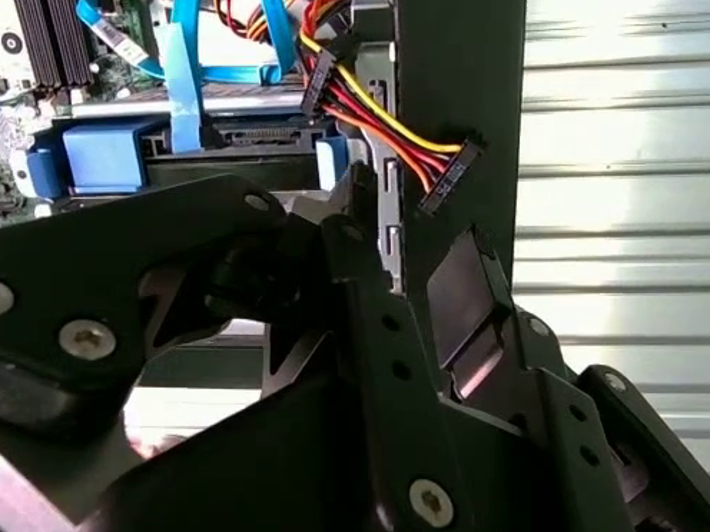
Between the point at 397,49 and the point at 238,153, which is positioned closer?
the point at 397,49

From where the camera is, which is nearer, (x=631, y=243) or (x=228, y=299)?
(x=228, y=299)

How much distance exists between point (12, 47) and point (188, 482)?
0.359 metres

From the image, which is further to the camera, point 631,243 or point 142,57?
point 631,243

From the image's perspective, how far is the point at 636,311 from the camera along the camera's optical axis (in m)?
0.371

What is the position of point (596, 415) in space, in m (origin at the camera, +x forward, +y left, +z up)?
(0.097, -0.042, -0.026)

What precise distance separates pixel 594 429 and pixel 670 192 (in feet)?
0.966

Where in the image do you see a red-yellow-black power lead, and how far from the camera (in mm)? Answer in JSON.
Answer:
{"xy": [385, 123], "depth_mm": 164}

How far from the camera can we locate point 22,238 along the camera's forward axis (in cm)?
7.7

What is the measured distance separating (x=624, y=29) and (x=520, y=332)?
0.861 feet

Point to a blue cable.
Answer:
[201, 30]

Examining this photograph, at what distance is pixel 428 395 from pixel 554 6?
29.1 centimetres

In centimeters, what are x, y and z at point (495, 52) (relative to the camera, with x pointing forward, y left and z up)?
(15.7, -3.9, 6.0)

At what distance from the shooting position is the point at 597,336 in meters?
0.382

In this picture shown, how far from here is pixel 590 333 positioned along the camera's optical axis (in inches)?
15.03

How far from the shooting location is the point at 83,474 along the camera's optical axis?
6.4 centimetres

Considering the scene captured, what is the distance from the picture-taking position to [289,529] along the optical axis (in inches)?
2.49

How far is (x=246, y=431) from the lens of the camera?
72mm

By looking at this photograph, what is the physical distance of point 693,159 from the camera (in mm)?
326
